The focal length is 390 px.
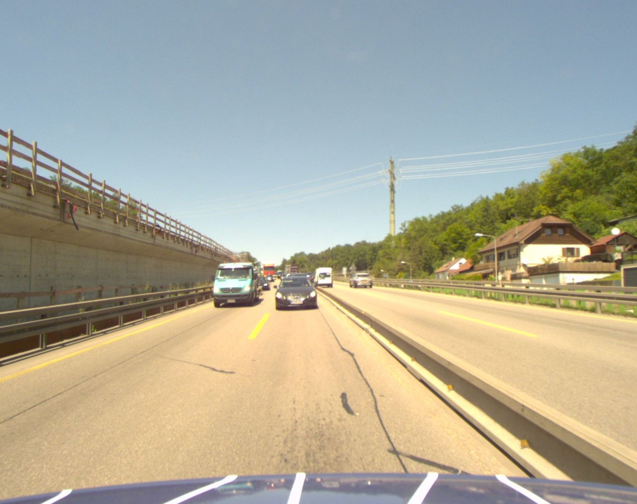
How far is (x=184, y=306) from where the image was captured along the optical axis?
72.1 ft

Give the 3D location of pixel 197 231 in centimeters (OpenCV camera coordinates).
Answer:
(-1106, -175, 3489)

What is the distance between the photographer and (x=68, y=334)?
34.3 ft

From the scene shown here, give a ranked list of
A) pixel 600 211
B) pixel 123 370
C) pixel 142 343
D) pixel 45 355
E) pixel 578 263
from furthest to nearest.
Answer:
1. pixel 600 211
2. pixel 578 263
3. pixel 142 343
4. pixel 45 355
5. pixel 123 370

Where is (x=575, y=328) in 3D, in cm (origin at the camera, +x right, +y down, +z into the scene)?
(679, 206, 1060)

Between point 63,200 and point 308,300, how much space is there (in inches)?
392

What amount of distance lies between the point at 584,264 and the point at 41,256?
47912 mm

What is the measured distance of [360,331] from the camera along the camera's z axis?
10.7 m

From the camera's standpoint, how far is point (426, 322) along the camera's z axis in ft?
41.4

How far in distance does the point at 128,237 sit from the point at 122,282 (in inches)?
122

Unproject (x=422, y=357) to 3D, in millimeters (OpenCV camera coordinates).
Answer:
(1425, 1480, 5415)

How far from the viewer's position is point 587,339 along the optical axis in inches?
357

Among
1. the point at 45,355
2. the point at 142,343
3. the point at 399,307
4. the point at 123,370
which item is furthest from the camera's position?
the point at 399,307

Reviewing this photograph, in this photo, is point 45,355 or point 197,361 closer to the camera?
point 197,361

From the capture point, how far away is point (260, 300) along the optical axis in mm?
24571

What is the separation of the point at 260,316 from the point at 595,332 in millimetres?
10699

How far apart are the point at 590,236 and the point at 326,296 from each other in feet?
147

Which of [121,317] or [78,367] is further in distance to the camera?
[121,317]

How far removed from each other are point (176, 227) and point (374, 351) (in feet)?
76.9

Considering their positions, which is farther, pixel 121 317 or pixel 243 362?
pixel 121 317

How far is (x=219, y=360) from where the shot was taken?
7.55m

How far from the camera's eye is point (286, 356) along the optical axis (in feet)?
25.6

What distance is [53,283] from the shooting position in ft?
49.0
